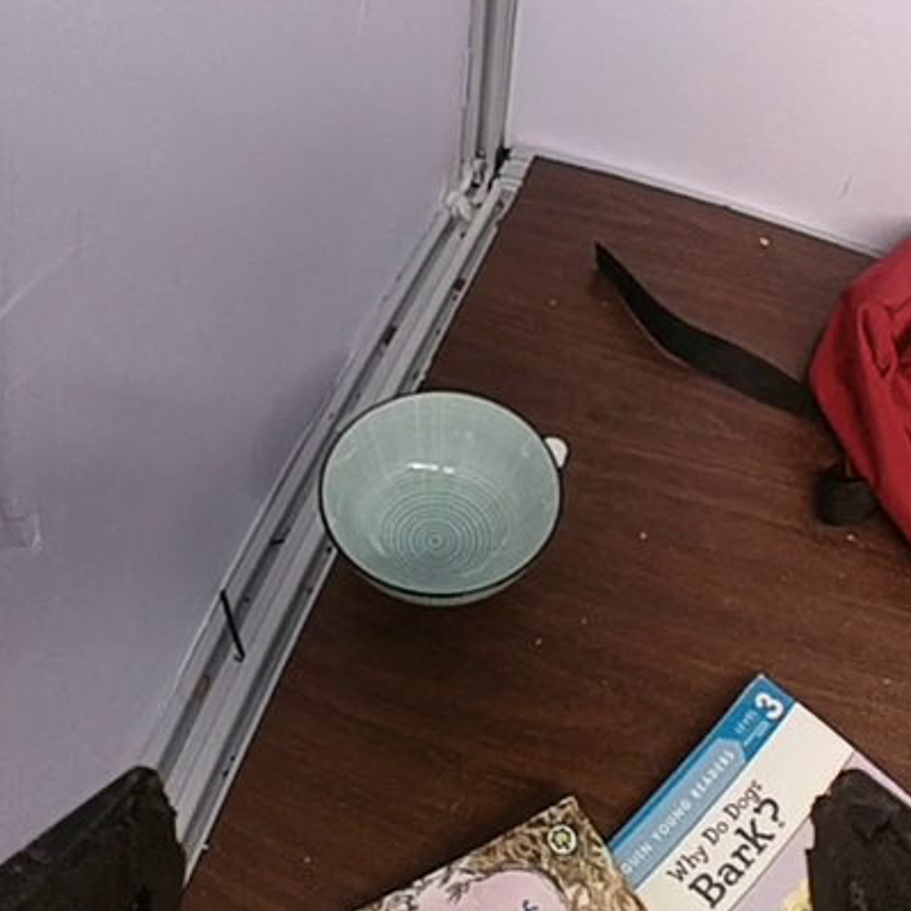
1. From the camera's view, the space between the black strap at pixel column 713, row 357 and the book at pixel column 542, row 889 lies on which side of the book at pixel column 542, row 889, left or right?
right
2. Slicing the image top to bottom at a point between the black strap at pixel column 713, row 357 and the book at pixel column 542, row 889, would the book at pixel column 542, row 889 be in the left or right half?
left
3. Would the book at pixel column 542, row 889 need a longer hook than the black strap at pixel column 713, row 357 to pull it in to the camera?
no
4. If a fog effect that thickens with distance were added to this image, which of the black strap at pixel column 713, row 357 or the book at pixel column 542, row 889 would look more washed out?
the black strap
